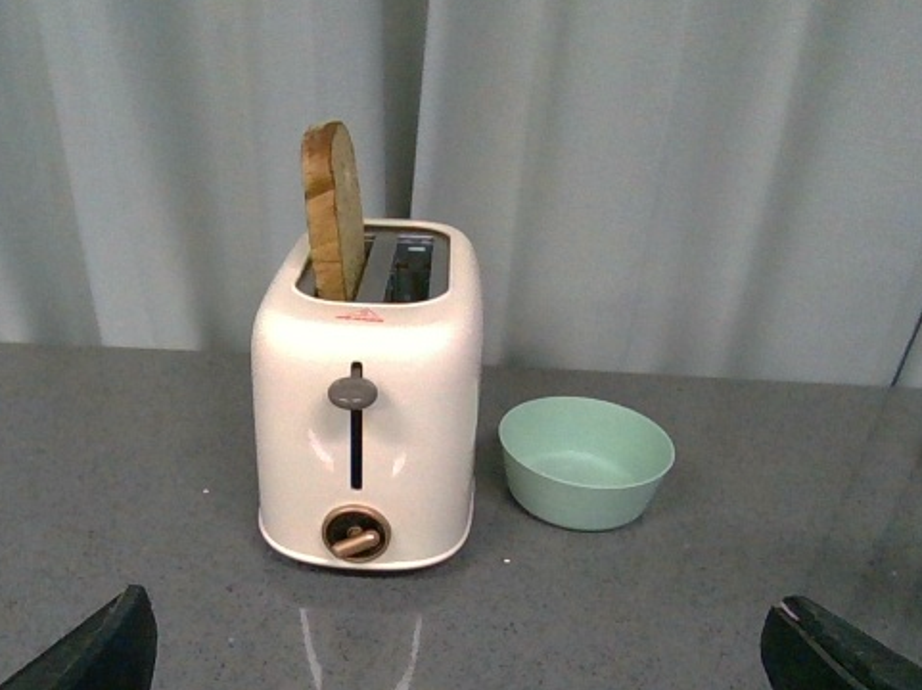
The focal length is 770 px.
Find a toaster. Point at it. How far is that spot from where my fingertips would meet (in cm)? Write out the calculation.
Where the fingertips would meet: pixel (451, 618), depth ≈ 10.2 cm
Toaster: pixel (367, 384), depth ≈ 37.6 cm
Forward = object depth - fingertip depth = 37.6 - 10.2 = 27.4 cm
Right of the fingertips ≈ -1.7 cm
Down from the fingertips ≈ -5.7 cm
Distance = √(forward² + right² + down²) = √(27.4² + (-1.7)² + (-5.7)²) = 28.0 cm
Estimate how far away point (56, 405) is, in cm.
65.7
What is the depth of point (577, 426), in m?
0.585
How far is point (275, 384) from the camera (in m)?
0.404
